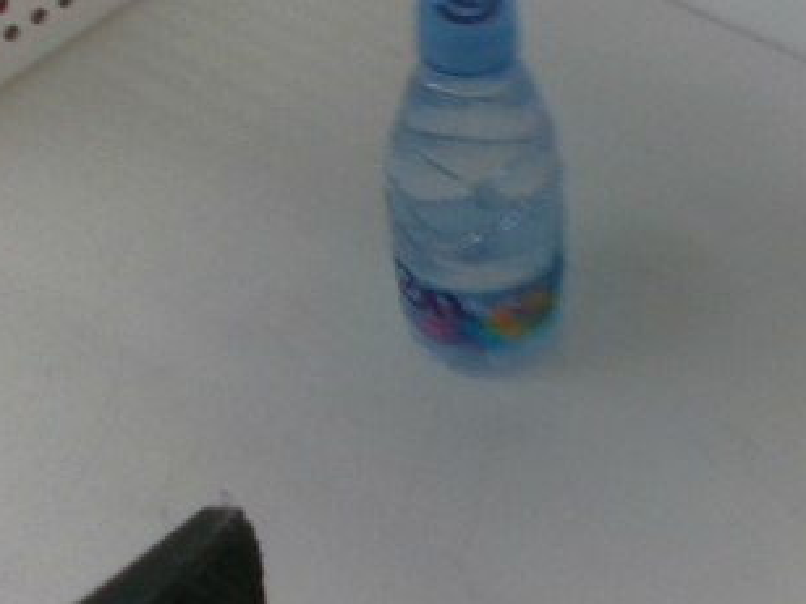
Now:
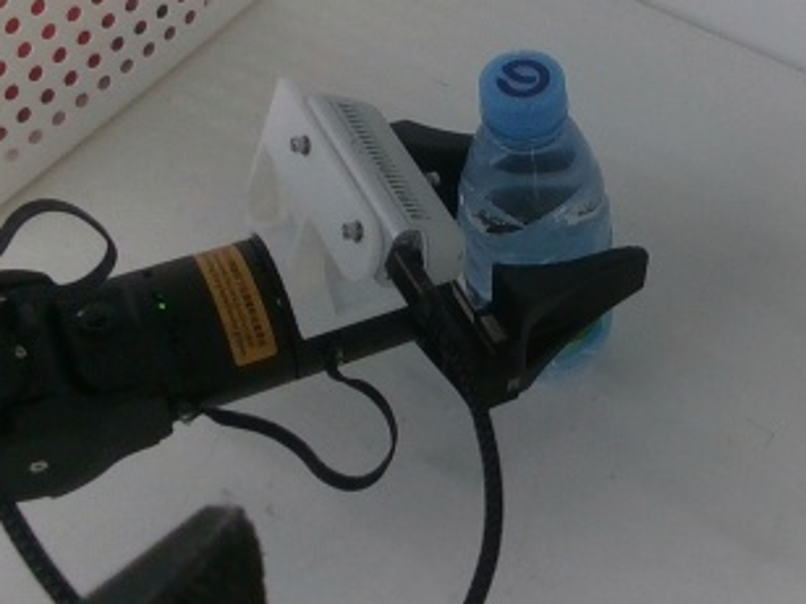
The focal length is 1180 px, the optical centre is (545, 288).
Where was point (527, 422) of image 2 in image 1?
[472, 421]
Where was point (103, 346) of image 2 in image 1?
moved
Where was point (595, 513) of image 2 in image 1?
[546, 526]
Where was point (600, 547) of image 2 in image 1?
[550, 565]
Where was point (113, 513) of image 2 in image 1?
out of view
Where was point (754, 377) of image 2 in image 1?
[732, 379]
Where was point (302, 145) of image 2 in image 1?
moved
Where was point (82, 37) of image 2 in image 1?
out of view
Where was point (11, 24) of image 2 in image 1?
out of view
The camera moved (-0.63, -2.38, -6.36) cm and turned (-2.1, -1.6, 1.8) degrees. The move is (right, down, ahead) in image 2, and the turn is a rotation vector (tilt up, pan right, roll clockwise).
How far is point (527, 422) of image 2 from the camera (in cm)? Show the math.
In image 1: (472, 421)
Lens distortion: small
With the camera's turn undone = (472, 421) rotated by (2.1, 1.6, -1.8) degrees = (509, 379)
Parallax in y = 379 − 422 = -43 px
Pixels from centre = 379 − 288 = 91 px
Depth = (focal length × move down − pixels from centre × move ahead) ÷ parallax = (1180 × (-2.38) − 91 × (-6.36)) ÷ (-43) = (-2808.4 − (-578.76)) ÷ (-43) = -2229.64 ÷ (-43) = 51.9 cm
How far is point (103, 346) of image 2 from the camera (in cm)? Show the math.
In image 1: it moved, so can't triangulate
Depth by eye ≈ 38.4 cm
